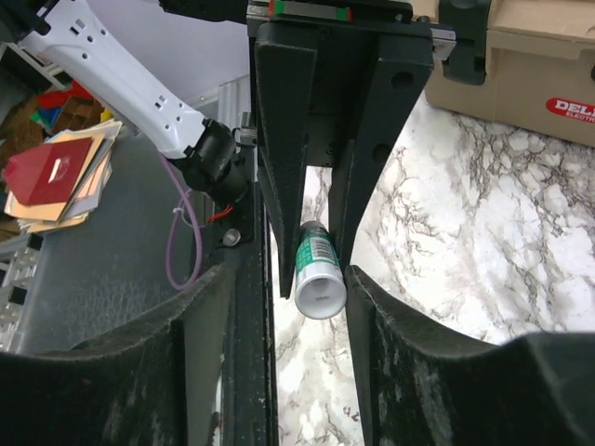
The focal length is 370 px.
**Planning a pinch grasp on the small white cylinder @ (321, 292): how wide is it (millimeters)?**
About 18 mm across.

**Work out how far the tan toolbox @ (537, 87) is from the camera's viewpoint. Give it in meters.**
0.40 m from the camera.

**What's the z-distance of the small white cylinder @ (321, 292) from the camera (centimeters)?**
It's about 14 cm away.

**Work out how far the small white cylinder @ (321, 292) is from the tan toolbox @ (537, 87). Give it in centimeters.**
Straight line: 40 cm.

